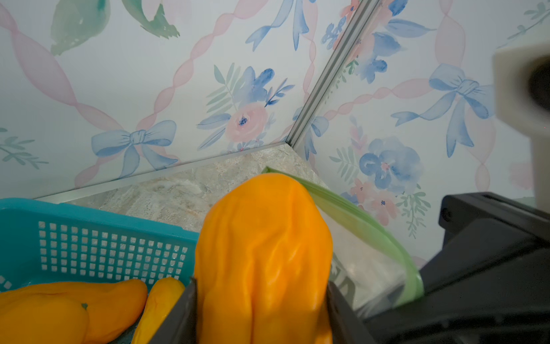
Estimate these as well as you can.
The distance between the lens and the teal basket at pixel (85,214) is 24.7 cm.
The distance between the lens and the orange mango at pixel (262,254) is 8.2 cm.
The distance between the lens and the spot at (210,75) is 41.3 cm.
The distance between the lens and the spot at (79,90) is 28.8 cm.
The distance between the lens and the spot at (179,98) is 40.2 cm.
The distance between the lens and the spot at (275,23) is 43.1 cm.
